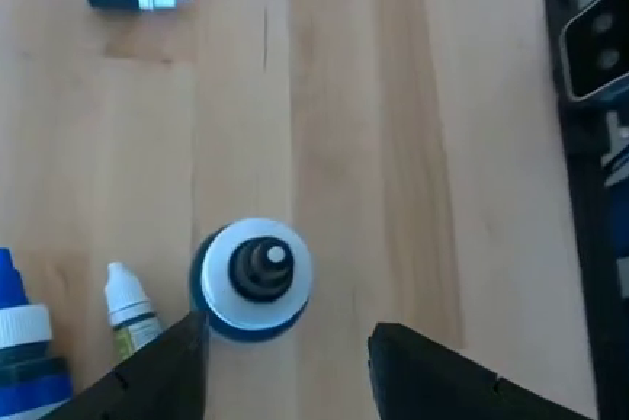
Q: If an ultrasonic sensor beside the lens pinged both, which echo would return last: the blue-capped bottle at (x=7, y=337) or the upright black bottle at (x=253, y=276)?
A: the blue-capped bottle
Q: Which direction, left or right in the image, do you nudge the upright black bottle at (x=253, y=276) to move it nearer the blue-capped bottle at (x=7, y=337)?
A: left
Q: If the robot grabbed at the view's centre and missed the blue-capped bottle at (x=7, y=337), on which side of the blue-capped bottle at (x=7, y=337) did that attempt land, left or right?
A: right
